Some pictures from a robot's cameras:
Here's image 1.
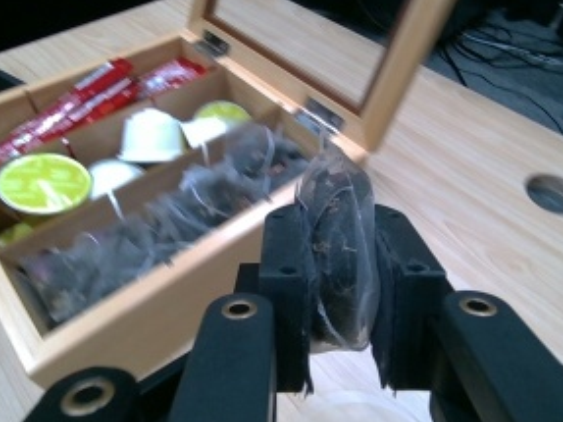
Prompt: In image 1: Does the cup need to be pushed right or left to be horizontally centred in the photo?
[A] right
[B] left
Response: A

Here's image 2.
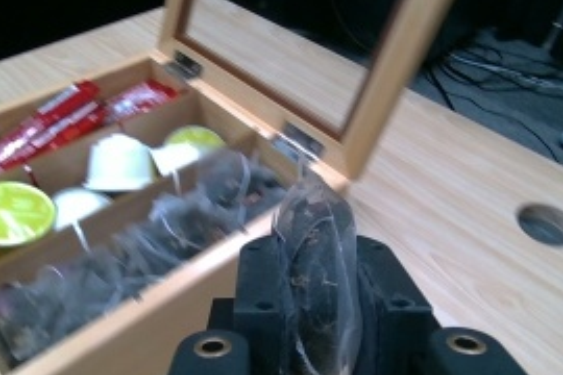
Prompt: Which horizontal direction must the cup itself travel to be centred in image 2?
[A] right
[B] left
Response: A

